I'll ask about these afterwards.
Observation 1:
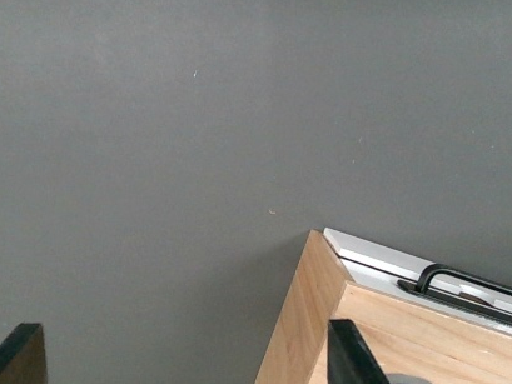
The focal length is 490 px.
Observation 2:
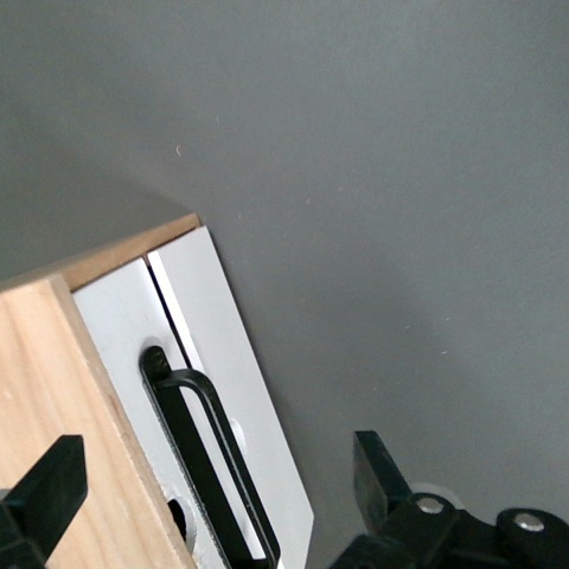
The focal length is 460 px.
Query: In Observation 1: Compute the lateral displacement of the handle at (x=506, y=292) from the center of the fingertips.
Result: Right: 29.7 centimetres
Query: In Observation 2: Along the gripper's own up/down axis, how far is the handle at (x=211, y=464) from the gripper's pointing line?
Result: Down: 6.8 centimetres
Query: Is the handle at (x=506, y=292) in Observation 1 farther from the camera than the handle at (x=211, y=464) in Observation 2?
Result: Yes
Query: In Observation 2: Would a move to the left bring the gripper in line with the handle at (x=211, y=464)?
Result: Yes
